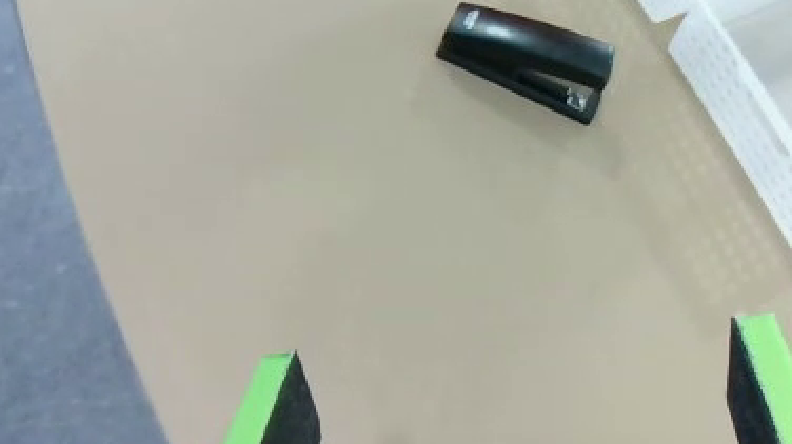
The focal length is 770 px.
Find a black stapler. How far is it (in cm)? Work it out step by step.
Location: (552, 66)
Endpoints: (449, 25), (604, 87)
Apparent size = sqrt((604 - 449)^2 + (87 - 25)^2) = 167 px
Real size ≈ 11.0 cm
Distance from the camera = focal length * real size / apparent size = 770 * 11.0 / 167 = 50.7 cm
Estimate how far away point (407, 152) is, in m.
0.50
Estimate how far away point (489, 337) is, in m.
0.46
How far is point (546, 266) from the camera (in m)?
0.49
